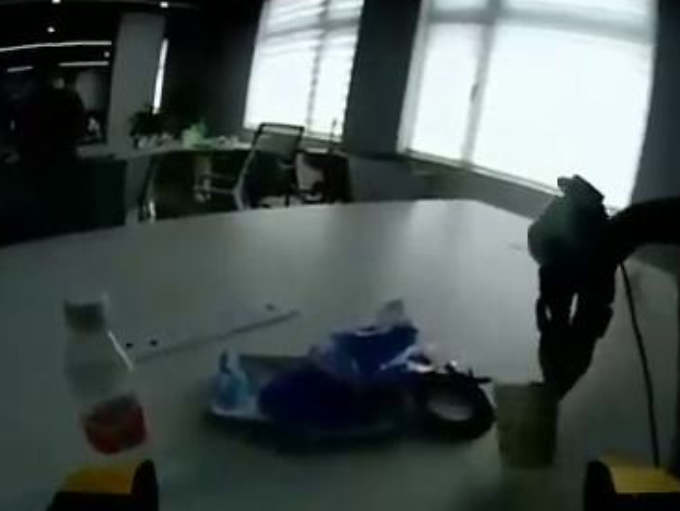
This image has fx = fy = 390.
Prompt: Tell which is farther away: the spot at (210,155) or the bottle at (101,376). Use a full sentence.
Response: Comparing the bottle at (101,376) and the spot at (210,155), the more distant object is the spot at (210,155).

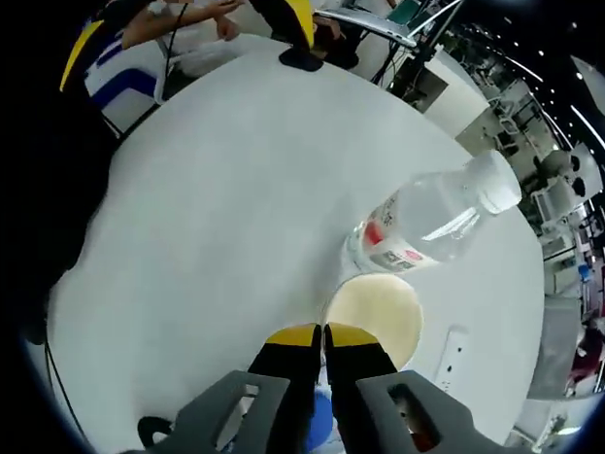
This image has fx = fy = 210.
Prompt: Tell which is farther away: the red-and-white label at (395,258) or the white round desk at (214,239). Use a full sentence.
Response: Comparing the white round desk at (214,239) and the red-and-white label at (395,258), the more distant object is the white round desk.

